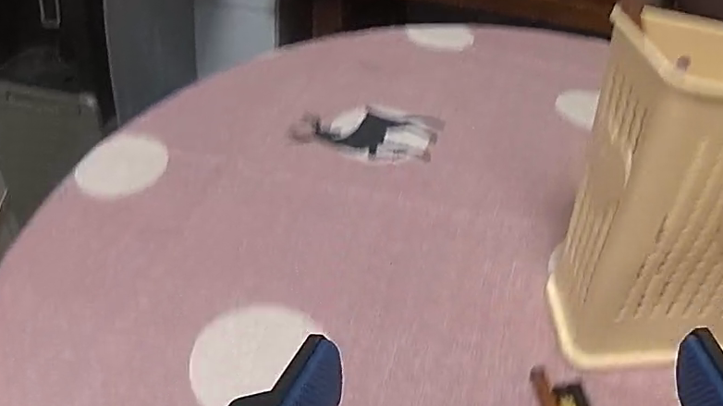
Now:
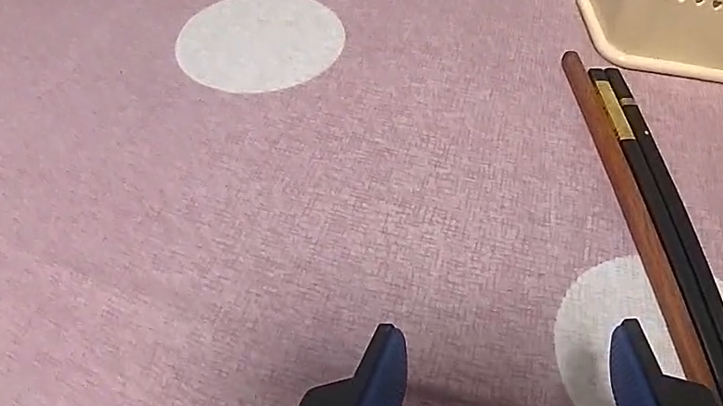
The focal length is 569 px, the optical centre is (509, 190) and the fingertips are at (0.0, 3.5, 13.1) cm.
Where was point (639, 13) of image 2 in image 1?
[598, 326]
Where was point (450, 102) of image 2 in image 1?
out of view
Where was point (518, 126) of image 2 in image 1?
out of view
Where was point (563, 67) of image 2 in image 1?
[531, 382]
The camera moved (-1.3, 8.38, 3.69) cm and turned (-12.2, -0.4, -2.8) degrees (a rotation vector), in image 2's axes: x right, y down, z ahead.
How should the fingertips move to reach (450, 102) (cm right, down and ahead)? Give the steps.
Match in image 1: out of view, so can't triangulate
Depth by eye ≈ 20.1 cm
Right of the camera = (x − centre x) × depth / focal length = (450 − 509) × 20.1 / 569 = -2.1 cm
Down from the camera = (y − centre y) × depth / focal length = (102 − 190) × 20.1 / 569 = -3.1 cm
Offset = (right, down, depth) − fingertips = (-2.1, -3.1, 20.1) − (0.0, 3.5, 13.1) = (-2.1, -6.6, 7.0) cm
Between the fingers? no
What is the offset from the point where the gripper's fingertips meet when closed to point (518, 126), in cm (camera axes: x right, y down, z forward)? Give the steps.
Match in image 1: out of view, so can't triangulate
Depth by eye ≈ 20.0 cm
Right of the camera = (x − centre x) × depth / focal length = (518 − 509) × 20.0 / 569 = 0.3 cm
Down from the camera = (y − centre y) × depth / focal length = (126 − 190) × 20.0 / 569 = -2.2 cm
Offset = (right, down, depth) − fingertips = (0.3, -2.2, 20.0) − (0.0, 3.5, 13.1) = (0.3, -5.7, 6.9) cm
Between the fingers? no
